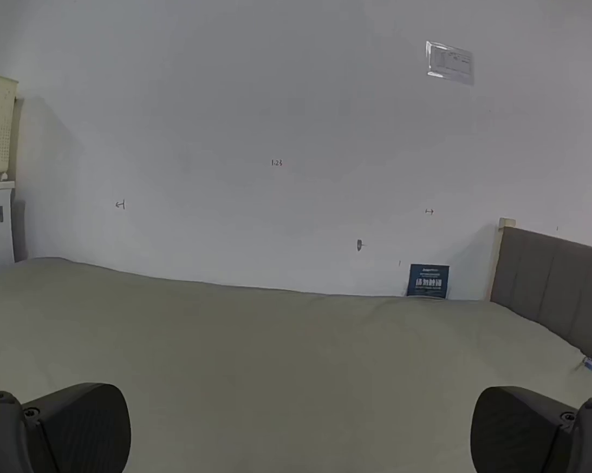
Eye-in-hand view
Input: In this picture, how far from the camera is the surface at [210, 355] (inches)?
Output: Looks like 24.5 in.
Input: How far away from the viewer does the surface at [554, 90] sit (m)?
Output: I'd estimate 1.031 m.
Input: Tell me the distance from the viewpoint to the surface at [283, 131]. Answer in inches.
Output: Its depth is about 43.1 in.
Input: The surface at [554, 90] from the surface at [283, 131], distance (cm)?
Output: About 134.0 cm, straight-line.
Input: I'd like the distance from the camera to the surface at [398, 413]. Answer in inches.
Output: 18.3 in, roughly.
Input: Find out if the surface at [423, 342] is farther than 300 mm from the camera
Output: yep
